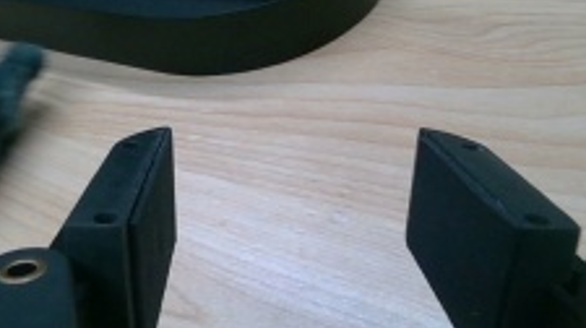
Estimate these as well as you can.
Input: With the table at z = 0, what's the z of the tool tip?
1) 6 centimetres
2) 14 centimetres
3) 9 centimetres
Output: 1
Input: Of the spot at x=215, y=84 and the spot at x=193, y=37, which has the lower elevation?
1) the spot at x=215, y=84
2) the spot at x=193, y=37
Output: 1
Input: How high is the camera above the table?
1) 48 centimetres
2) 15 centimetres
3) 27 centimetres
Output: 2
